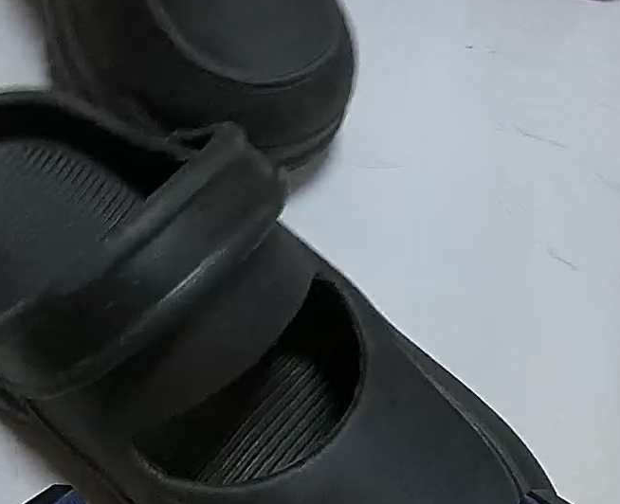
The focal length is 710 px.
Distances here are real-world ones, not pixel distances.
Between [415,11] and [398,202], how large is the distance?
130 mm

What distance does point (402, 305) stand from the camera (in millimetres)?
276

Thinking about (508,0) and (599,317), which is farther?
(508,0)

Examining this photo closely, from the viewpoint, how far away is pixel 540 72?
0.365 m

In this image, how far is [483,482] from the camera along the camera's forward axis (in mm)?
163

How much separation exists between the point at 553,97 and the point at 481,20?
61mm

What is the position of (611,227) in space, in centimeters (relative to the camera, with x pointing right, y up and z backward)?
(14.6, 1.4, -32.2)

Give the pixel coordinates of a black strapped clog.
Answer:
(220, 371)

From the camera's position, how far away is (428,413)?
16.9 centimetres

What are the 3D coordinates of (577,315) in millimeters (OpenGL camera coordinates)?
(117, -26, -292)

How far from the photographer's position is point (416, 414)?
6.63 inches

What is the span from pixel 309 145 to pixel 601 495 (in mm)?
181

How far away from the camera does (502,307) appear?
0.936ft

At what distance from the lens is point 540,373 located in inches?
10.77

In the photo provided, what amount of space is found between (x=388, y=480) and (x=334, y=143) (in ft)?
0.593

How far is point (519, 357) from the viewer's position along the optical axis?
0.275 meters

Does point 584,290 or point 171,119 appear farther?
point 584,290
